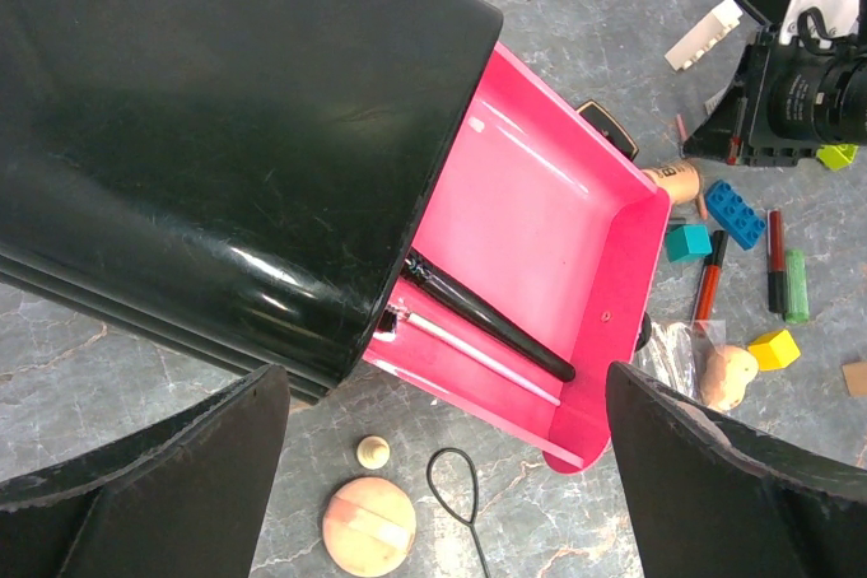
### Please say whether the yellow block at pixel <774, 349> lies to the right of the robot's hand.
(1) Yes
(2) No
1

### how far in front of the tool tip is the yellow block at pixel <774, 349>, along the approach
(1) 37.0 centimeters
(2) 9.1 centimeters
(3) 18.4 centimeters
3

